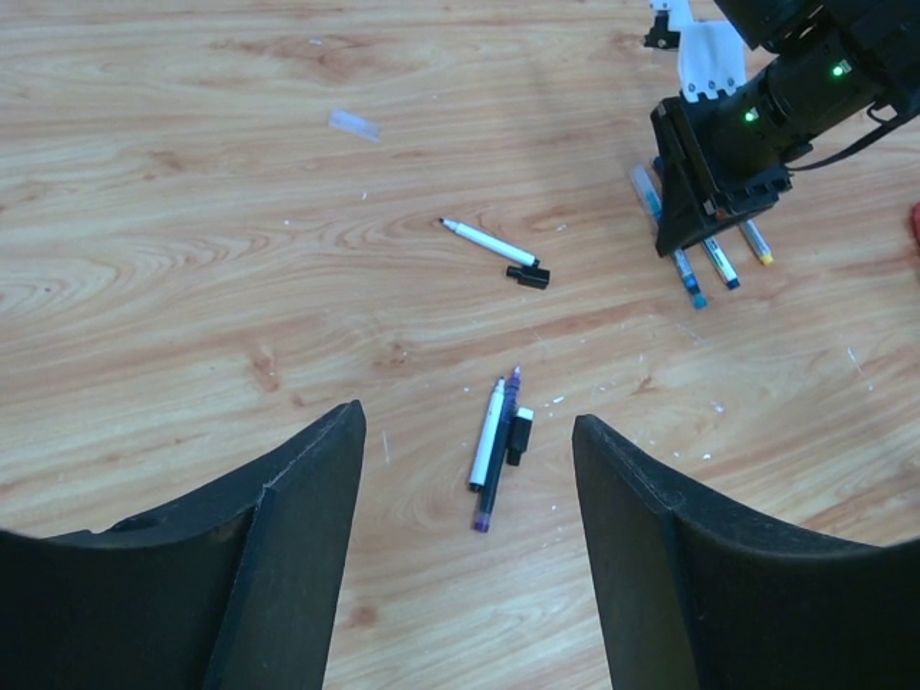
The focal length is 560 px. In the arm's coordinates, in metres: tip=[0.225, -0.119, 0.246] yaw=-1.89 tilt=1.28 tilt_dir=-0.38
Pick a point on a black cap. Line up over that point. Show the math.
Black cap: at (532, 276)
Spot straight below the gripper: (388, 517)
Offset right in the image ≈ 0.095 m
Offset up in the image ≈ 0.186 m
Image right, in the arm's axes = (cos(yaw), sin(yaw)) = (cos(-1.89), sin(-1.89)) = (-0.314, -0.949)
Image up, in the arm's axes = (-sin(yaw), cos(yaw)) = (0.949, -0.314)
Move = offset right × image right + offset up × image up = 0.095 × (-0.314, -0.949) + 0.186 × (0.949, -0.314) = (0.147, -0.149) m
Goal = tip + move = (0.225, -0.119) + (0.147, -0.149) = (0.372, -0.268) m
Distance to move = √(0.147² + (-0.149)²) = 0.209 m
Already lined up (within 0.02 m)? 0.209 ≥ 0.02, so no
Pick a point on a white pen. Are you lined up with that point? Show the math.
White pen: at (483, 453)
Spot straight below the gripper: (388, 517)
Offset right in the image ≈ 0.060 m
Offset up in the image ≈ 0.045 m
Image right, in the arm's axes = (cos(yaw), sin(yaw)) = (cos(-1.89), sin(-1.89)) = (-0.314, -0.949)
Image up, in the arm's axes = (-sin(yaw), cos(yaw)) = (0.949, -0.314)
Move = offset right × image right + offset up × image up = 0.060 × (-0.314, -0.949) + 0.045 × (0.949, -0.314) = (0.024, -0.071) m
Goal = tip + move = (0.225, -0.119) + (0.024, -0.071) = (0.249, -0.190) m
Distance to move = √(0.024² + (-0.071)²) = 0.075 m
Lined up (within 0.02 m)? 0.075 ≥ 0.02, so no
